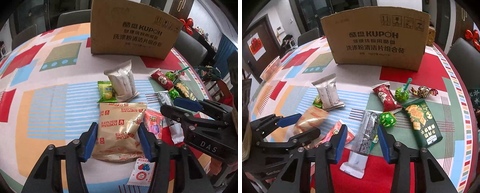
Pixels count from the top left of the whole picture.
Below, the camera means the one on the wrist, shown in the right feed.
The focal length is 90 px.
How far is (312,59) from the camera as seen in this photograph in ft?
1.062

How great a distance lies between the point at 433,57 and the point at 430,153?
333mm

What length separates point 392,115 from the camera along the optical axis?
0.424 feet

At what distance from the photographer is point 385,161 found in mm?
109

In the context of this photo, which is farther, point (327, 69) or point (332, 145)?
point (327, 69)

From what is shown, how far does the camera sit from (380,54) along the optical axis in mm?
187

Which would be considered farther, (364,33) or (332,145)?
(364,33)

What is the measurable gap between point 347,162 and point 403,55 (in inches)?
8.94

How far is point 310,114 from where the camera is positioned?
133mm

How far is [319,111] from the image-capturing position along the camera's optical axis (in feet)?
0.467

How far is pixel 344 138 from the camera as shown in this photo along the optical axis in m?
0.100

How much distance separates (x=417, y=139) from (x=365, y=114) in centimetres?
9.1

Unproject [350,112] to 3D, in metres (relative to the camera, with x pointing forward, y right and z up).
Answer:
(0.162, -0.022, -0.018)

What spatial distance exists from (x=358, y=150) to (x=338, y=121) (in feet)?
0.197

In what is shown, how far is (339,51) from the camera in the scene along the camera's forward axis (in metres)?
0.208

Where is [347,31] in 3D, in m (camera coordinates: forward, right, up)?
(0.153, -0.032, 0.152)

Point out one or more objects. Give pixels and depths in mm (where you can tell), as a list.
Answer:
- foil-wrapped candy [423, 91]: 143 mm
- long silver-black bar packet [366, 136]: 120 mm
- red candy packet [385, 98]: 146 mm
- basket [270, 69]
- dark green cracker pack [422, 121]: 120 mm
